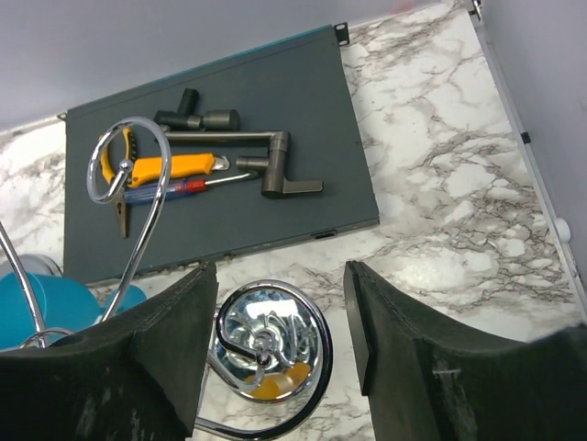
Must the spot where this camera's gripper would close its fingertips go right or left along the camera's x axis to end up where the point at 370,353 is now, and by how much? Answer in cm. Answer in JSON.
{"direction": "right", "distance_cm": 2.5}

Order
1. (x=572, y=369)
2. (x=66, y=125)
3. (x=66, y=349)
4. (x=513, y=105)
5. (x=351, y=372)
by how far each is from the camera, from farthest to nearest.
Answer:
(x=66, y=125) → (x=513, y=105) → (x=351, y=372) → (x=66, y=349) → (x=572, y=369)

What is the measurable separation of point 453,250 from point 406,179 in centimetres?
10.7

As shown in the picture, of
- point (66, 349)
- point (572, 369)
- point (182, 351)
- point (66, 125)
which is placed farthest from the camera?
point (66, 125)

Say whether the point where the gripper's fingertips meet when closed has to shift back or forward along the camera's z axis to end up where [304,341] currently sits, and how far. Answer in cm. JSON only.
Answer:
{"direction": "forward", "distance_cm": 28.5}

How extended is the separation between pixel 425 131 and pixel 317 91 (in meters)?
0.153

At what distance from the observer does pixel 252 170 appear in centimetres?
45.5

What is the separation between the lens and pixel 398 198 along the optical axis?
1.529 feet

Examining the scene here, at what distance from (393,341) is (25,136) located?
79.1 centimetres

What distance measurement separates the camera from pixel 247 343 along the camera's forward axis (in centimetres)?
44.2

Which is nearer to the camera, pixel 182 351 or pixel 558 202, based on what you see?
pixel 182 351

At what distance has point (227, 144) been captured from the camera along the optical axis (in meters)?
0.485

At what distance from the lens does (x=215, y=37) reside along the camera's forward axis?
523 mm

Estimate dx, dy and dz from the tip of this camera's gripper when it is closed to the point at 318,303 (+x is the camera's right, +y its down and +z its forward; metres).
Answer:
(0.034, 0.083, 0.309)

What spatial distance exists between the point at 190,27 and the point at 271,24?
11.5 centimetres

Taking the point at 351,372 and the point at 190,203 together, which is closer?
the point at 351,372

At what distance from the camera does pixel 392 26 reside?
1.739 ft

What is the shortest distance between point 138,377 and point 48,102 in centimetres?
70.5

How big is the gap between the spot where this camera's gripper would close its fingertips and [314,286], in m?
0.322

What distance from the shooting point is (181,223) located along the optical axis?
47.9 cm

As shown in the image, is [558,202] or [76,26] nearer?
[558,202]

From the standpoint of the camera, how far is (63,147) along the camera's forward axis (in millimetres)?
619

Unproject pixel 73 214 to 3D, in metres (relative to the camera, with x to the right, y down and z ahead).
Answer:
(-0.327, -0.013, 0.524)

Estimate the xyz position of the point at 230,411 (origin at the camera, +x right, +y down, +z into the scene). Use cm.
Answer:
(-8.3, 23.6, 44.9)

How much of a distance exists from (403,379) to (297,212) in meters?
0.383

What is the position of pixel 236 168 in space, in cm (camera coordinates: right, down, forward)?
(-8.0, -7.2, 47.8)

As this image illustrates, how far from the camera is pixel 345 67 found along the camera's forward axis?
0.531m
